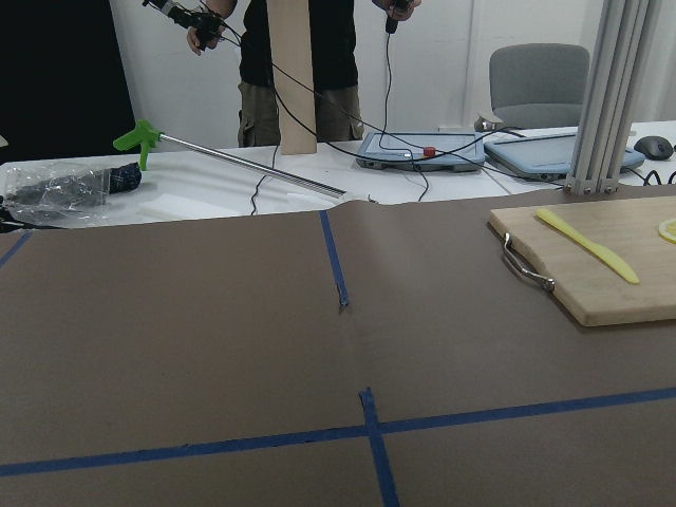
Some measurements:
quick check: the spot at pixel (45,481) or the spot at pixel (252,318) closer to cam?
spot at pixel (45,481)
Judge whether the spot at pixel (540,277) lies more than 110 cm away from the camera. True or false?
false
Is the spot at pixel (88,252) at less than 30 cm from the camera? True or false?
false
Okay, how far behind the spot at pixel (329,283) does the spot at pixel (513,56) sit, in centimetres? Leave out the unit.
156.8
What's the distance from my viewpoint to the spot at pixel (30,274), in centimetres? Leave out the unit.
57.0
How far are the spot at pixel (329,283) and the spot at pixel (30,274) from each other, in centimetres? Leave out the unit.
35.0
